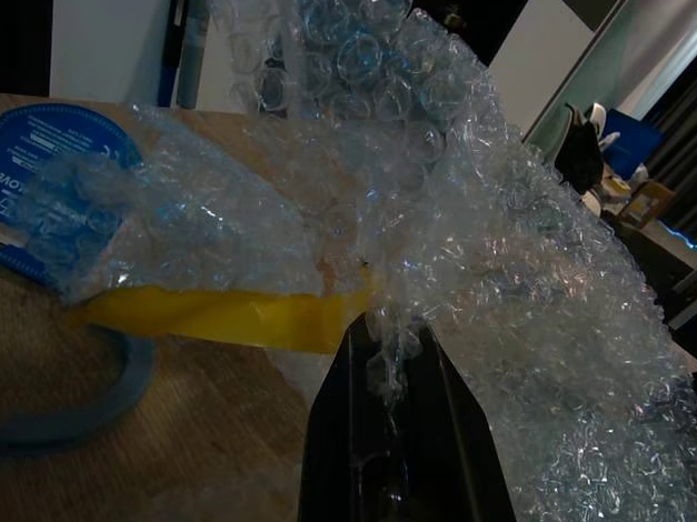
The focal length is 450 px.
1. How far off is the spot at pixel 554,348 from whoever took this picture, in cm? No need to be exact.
about 13 centimetres
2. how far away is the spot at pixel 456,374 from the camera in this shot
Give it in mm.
about 77 millimetres
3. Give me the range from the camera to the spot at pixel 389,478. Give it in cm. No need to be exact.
about 7 centimetres
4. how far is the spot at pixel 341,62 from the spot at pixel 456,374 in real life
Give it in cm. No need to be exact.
about 8 centimetres
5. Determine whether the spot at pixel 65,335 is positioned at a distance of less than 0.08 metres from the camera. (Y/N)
N
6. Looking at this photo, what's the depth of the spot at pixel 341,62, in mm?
about 113 millimetres
